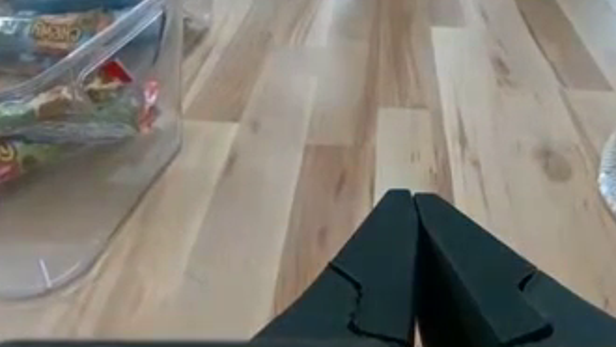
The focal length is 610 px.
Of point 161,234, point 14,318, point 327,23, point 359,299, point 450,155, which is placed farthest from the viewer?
point 327,23

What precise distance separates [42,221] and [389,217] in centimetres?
27.2

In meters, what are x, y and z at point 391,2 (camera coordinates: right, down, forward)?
(0.080, -0.163, 0.562)

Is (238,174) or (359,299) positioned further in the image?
(238,174)

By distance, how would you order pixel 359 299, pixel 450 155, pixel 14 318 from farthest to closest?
pixel 450 155
pixel 14 318
pixel 359 299

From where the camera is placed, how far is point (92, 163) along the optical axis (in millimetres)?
355

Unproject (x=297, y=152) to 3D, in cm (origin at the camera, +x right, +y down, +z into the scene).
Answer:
(-0.5, -1.4, 37.0)

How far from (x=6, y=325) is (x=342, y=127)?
21.1cm

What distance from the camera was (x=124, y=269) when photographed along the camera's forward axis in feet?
0.972

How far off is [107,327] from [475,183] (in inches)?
8.00

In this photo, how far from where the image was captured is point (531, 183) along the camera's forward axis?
1.124ft

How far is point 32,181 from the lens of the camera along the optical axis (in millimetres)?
342

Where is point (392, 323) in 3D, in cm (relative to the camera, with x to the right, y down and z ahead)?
(0.9, 1.5, 6.2)

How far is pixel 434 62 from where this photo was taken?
0.464m

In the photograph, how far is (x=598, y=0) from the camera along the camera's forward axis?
1.883ft

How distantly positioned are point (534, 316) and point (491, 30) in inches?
19.32

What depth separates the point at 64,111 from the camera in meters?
0.323

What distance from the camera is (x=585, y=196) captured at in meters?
0.332

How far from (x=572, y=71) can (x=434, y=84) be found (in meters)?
0.118

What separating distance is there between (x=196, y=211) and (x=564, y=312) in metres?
0.278

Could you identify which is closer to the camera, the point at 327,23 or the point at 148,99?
the point at 148,99

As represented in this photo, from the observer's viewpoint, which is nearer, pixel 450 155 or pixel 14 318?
pixel 14 318

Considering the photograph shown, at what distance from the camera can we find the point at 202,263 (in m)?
0.299
